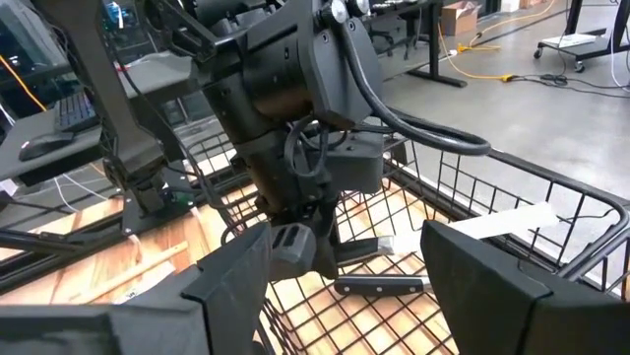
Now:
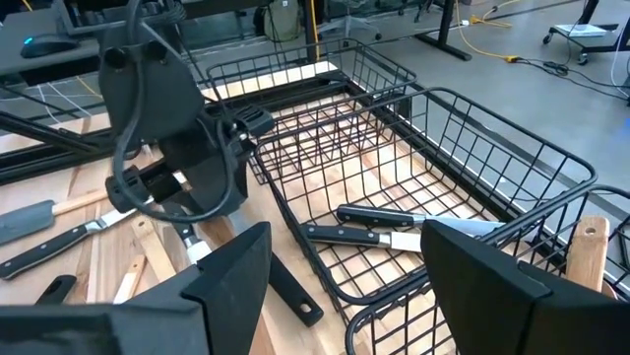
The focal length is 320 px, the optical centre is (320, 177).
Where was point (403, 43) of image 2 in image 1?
[397, 82]
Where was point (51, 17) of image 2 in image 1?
[51, 116]
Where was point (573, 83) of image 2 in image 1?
[575, 91]
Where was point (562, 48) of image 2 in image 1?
[555, 60]
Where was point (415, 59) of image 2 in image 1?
[412, 95]
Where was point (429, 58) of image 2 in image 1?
[425, 91]
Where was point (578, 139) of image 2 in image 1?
[596, 146]
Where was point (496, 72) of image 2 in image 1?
[494, 93]
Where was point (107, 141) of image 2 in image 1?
[94, 236]
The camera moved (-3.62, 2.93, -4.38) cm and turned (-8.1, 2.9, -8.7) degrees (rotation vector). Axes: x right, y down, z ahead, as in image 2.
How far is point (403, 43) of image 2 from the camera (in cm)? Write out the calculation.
Same point in image 1: (397, 82)
Lens distortion: small
Corrected for the turn = (397, 82) rotated by (8.1, -2.9, 8.7) degrees = (401, 44)
Parallax in x = 401 - 403 = -2 px, too small to triangulate
Depth by eye ≈ 329.0 cm
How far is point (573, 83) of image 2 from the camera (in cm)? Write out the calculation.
Same point in image 1: (575, 91)
Lens distortion: small
Corrected for the turn = (575, 91) rotated by (8.1, -2.9, 8.7) degrees = (572, 84)
Parallax in x = 572 - 573 = -1 px, too small to triangulate
Depth by eye ≈ 249.9 cm
